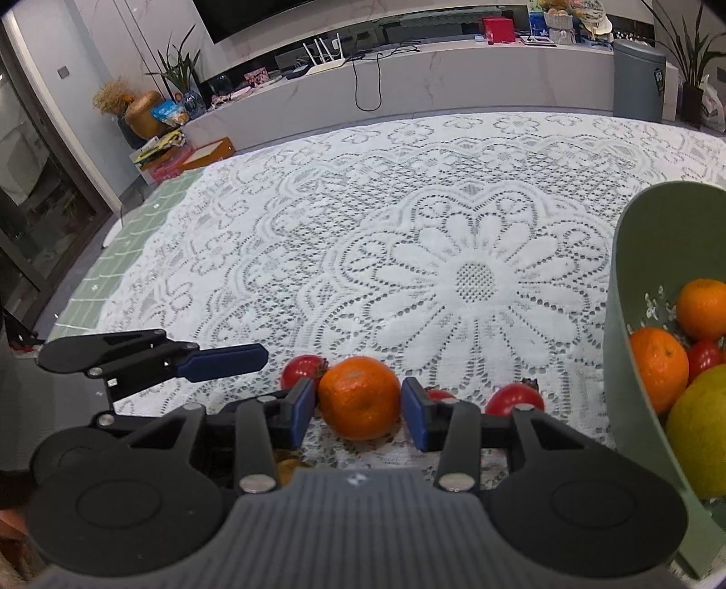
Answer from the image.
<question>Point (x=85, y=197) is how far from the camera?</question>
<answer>6.5 ft</answer>
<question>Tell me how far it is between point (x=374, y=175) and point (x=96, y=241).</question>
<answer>8.4 ft</answer>
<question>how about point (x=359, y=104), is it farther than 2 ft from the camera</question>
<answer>Yep</answer>
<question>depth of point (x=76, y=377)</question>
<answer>0.4 ft</answer>
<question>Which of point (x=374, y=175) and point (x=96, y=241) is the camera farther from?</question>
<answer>Point (x=96, y=241)</answer>
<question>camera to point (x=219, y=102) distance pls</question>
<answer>5.6 ft</answer>
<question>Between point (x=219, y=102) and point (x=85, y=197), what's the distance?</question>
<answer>4.6 ft</answer>
